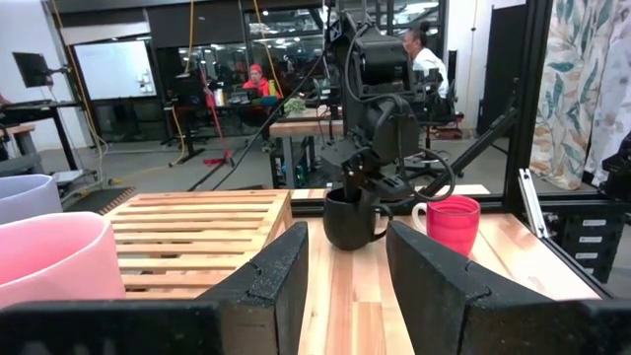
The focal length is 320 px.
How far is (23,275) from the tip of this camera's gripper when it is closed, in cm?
21.1

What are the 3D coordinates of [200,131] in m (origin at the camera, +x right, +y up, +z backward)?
(-1.832, 0.751, -4.940)

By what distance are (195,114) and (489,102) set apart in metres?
4.439

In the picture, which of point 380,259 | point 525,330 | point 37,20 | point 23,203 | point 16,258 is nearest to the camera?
point 525,330

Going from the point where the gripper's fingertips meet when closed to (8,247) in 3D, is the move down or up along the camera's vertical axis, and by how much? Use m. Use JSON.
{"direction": "down", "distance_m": 0.021}

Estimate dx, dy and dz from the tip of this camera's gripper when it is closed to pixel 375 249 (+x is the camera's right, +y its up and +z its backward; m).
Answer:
(0.106, -0.125, -0.546)

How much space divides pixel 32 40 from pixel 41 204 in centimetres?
562.9

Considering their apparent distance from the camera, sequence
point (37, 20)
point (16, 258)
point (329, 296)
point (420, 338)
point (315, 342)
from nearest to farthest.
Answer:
point (420, 338) → point (16, 258) → point (315, 342) → point (329, 296) → point (37, 20)

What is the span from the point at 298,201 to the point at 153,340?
2.795 feet

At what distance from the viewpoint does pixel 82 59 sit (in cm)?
432.3

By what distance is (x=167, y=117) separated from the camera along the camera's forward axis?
4.785 metres

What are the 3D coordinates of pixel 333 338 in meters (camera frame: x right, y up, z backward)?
(0.021, -0.222, -0.443)

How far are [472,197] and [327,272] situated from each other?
0.460 meters

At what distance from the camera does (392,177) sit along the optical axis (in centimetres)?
50.6

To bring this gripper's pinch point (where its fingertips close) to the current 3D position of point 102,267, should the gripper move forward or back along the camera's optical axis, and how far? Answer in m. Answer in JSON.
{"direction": "forward", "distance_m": 0.066}

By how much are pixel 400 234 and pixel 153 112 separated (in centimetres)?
543.2

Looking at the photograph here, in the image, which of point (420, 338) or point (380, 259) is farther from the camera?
point (380, 259)

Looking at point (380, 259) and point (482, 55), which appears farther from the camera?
point (482, 55)

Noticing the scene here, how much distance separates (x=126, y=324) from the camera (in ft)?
0.115

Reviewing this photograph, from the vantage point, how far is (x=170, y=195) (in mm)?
531

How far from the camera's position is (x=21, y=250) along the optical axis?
19.4cm

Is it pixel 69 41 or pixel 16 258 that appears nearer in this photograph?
pixel 16 258

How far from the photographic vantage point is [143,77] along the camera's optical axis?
4.445 meters

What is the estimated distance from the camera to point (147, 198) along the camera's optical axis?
523 millimetres

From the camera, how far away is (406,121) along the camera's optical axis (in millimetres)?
430

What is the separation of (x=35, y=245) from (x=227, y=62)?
513.7cm

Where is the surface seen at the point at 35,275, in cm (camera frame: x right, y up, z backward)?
(-12.9, -4.3, -14.3)
